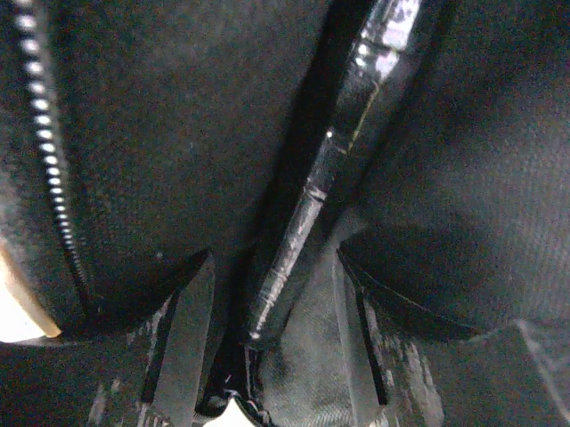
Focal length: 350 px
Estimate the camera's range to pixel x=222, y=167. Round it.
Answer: approx. 11 cm
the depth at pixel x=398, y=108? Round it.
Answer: approx. 11 cm
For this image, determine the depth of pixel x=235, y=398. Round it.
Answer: approx. 19 cm
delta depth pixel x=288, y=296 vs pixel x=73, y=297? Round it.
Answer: approx. 8 cm
